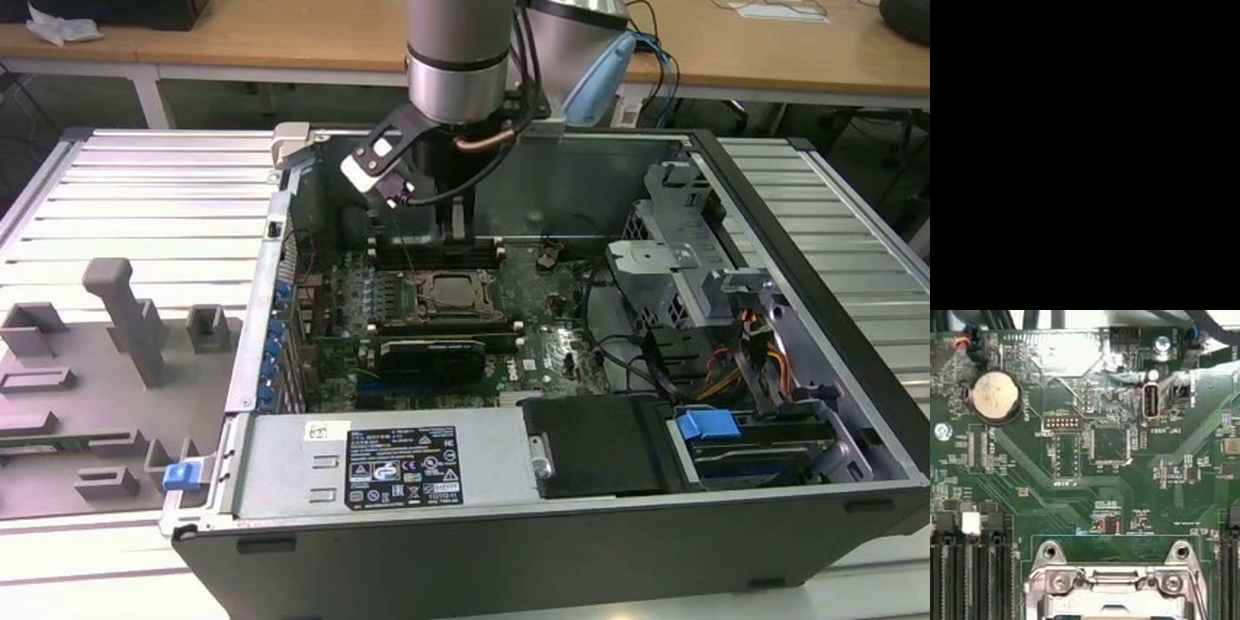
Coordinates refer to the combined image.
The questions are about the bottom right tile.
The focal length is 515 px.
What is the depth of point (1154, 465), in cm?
21.7
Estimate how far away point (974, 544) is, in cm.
21.4
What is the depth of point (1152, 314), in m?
0.231
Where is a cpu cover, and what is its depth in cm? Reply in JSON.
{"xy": [1113, 581], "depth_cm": 21.0}
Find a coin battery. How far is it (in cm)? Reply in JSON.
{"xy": [994, 395], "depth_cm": 21.5}
